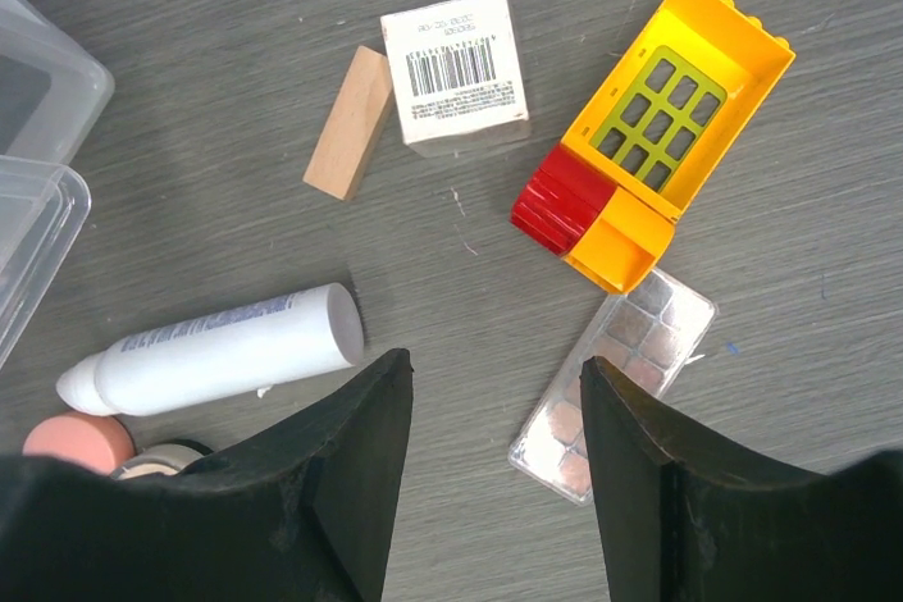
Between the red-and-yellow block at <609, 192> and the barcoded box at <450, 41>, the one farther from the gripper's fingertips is the barcoded box.
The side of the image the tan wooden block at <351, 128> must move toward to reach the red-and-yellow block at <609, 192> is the right.
